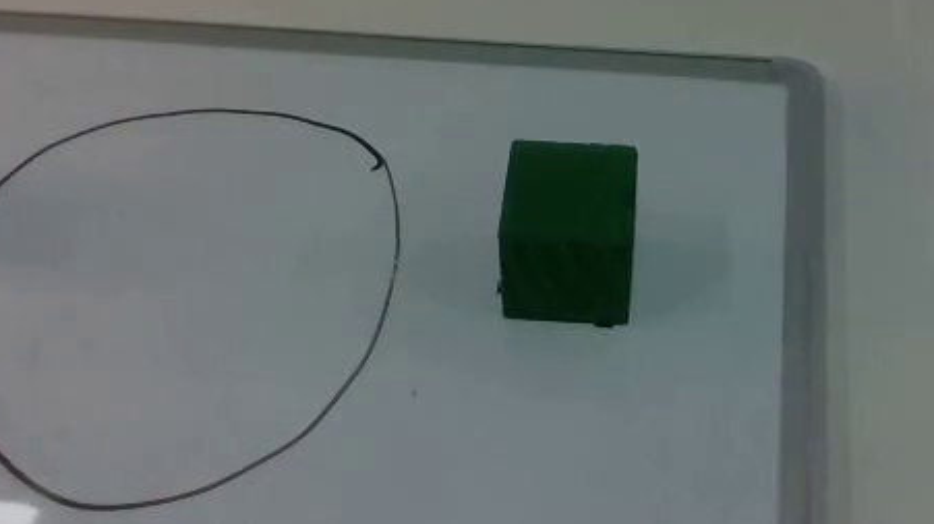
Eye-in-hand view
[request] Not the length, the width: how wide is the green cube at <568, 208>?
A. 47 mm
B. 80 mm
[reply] A.
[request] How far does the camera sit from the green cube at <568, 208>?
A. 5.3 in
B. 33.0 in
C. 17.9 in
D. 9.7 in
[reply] C.
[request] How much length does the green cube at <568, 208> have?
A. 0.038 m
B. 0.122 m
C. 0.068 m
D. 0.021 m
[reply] C.
